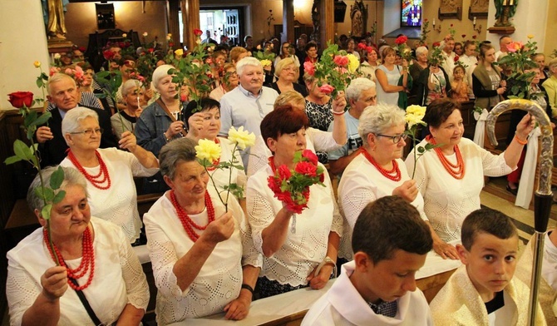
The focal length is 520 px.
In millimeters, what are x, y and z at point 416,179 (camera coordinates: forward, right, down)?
(2859, 755, 89)

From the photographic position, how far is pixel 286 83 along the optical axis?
14.8 feet

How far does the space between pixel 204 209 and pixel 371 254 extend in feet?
3.24

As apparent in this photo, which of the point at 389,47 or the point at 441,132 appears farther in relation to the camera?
the point at 389,47

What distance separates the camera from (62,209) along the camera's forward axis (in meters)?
1.91

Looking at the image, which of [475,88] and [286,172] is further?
[475,88]

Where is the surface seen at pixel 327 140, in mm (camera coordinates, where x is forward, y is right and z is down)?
(3191, 303, -135)

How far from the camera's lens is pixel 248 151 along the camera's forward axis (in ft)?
12.0

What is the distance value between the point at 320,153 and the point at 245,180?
0.72 m

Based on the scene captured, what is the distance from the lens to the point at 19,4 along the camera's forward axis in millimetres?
4934

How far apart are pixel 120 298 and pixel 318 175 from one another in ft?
3.09

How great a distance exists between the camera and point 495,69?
250 inches

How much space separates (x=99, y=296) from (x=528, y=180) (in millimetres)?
4358

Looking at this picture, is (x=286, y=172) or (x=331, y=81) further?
(x=331, y=81)

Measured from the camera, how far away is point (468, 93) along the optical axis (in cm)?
741

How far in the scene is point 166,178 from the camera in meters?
2.21

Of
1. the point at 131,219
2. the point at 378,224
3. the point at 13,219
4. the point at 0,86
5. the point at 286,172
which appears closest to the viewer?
the point at 378,224

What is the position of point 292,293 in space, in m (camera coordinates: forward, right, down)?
(2.36, 0.06, 0.59)

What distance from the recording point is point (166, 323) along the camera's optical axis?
7.12 feet

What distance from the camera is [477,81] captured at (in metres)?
6.17

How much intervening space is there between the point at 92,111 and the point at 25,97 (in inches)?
39.8

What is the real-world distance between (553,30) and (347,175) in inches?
293

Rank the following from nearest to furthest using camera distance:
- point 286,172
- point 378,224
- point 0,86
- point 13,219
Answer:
point 378,224 → point 286,172 → point 13,219 → point 0,86
